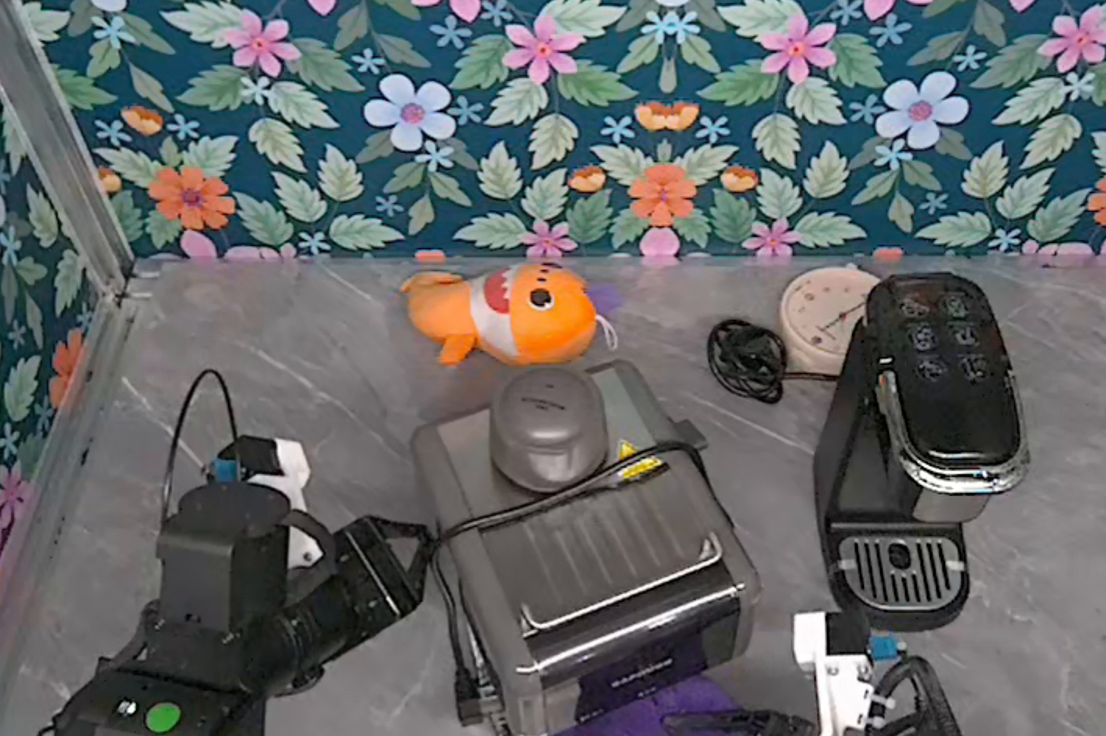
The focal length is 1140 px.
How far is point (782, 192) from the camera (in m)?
1.199
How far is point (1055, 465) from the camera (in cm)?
107.0
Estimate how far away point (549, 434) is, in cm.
70.7
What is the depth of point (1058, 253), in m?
1.253
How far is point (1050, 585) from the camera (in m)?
0.993
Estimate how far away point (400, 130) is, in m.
1.137
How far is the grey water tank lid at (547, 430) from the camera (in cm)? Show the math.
Real size ≈ 8.3 cm
Opposite edges: (547, 365), (547, 496)
Apparent size = 496 - 365 = 131 px
Distance from the camera = focal length · real size / apparent size = 1140 · 8.3 / 131 = 72.2 cm
